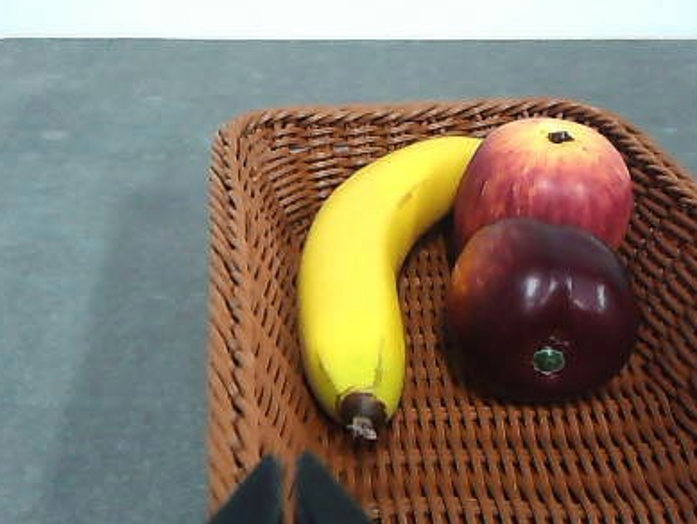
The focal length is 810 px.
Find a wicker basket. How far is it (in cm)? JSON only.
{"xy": [242, 318], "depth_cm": 24.6}
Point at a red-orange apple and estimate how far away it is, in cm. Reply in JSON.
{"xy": [543, 178], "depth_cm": 31.6}
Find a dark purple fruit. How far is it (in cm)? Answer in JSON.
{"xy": [543, 309], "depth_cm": 27.0}
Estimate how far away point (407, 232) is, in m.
0.346
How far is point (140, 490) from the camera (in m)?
0.275
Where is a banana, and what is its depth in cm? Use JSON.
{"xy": [359, 271], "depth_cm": 29.9}
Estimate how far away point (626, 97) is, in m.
0.590
